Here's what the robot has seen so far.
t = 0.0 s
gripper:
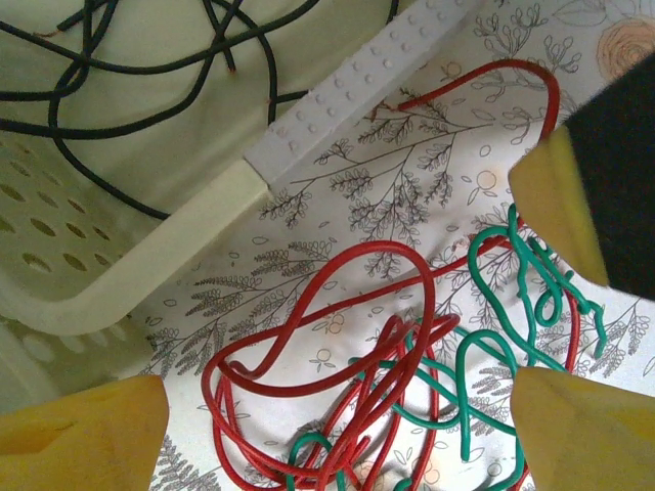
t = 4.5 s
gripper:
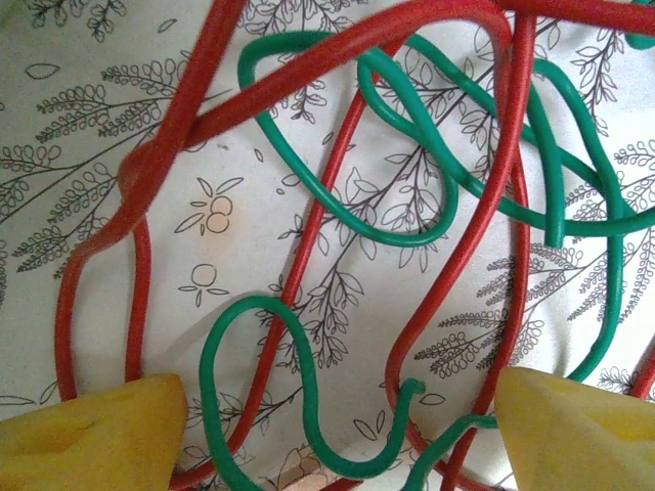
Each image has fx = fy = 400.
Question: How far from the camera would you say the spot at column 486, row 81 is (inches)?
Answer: 3.8 inches

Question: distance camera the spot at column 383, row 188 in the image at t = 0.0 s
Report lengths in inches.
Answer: 7.2 inches

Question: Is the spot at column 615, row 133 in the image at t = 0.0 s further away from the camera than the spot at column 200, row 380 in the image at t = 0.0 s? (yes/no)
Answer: no

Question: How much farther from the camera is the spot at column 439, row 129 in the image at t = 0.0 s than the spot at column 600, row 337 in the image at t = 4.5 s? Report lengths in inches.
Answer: 3.2 inches

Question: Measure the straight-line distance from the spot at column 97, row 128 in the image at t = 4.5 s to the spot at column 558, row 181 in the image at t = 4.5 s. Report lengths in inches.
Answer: 4.2 inches

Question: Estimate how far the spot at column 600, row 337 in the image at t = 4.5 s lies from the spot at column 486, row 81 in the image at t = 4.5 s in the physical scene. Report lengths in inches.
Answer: 2.9 inches

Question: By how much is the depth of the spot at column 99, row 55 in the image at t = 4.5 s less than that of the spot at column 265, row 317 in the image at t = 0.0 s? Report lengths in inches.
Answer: 3.4 inches

